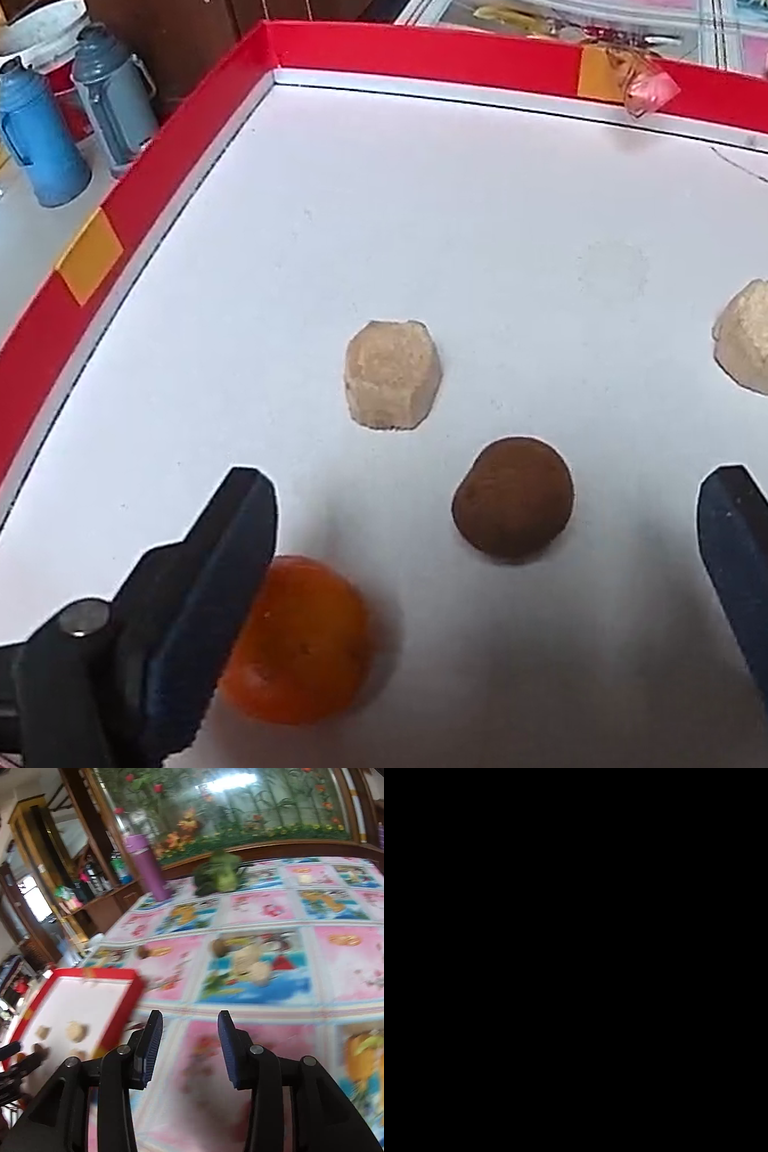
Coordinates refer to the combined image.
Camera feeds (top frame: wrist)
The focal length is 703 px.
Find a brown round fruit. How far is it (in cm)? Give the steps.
Location: (513, 500)
Edges: (481, 554), (551, 447)
Span in the image = sqrt((551 - 481)^2 + (554 - 447)^2) = 128 px
True span: about 2.6 cm
Distance = focal length * true span / span in the image = 703 * 2.6 / 128 = 14.3 cm
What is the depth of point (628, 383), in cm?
17.6
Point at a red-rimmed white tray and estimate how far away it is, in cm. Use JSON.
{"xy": [310, 41], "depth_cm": 25.3}
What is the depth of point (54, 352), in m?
0.165
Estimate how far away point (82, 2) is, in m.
1.424
